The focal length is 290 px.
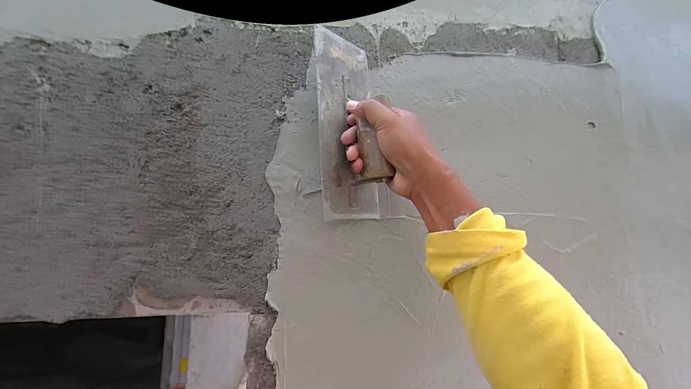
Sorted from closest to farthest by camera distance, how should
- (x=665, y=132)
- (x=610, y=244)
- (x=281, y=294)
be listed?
(x=281, y=294)
(x=610, y=244)
(x=665, y=132)

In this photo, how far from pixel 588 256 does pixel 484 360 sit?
0.31 metres

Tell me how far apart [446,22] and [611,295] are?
0.50m

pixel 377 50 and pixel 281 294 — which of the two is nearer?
pixel 281 294

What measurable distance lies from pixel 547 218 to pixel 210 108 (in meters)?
0.54

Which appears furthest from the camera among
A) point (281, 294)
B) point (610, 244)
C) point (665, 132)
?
point (665, 132)

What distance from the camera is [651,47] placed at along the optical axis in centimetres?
49.0

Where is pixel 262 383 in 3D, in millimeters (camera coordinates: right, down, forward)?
(-112, 254, 391)

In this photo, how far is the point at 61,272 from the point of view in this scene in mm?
393

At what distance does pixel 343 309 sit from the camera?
410 millimetres

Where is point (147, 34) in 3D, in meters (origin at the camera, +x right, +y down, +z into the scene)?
(-0.301, -0.244, 0.443)

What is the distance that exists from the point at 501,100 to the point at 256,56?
391mm

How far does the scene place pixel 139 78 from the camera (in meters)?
0.43

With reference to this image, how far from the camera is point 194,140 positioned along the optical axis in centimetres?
42.9

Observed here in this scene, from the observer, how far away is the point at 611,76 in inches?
18.59

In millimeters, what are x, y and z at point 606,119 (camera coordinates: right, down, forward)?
(417, -120, 465)

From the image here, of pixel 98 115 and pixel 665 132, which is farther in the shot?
pixel 665 132

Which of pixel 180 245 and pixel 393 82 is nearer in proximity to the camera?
pixel 180 245

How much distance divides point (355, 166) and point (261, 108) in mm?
183

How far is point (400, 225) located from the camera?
17.03 inches

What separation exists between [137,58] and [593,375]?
634mm

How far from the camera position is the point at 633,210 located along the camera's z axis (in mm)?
446

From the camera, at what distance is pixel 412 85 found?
462 mm
